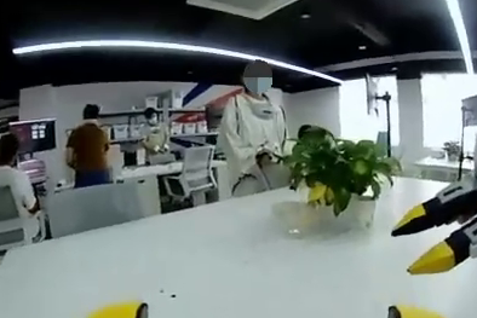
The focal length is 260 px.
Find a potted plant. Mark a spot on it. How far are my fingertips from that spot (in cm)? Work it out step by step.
Where the fingertips would meet: at (265, 288), depth ≈ 12.4 cm
Potted plant: at (343, 173), depth ≈ 74.2 cm
Ahead = object depth − fingertip depth = 74.2 − 12.4 = 61.8 cm
Right of the fingertips ≈ 22.0 cm
Down from the fingertips ≈ -10.1 cm
Distance = √(ahead² + right² + down²) = √(61.8² + 22.0² + (-10.1)²) = 66.4 cm
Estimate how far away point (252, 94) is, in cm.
160.4
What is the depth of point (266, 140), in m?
1.586
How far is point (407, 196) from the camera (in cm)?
120.6
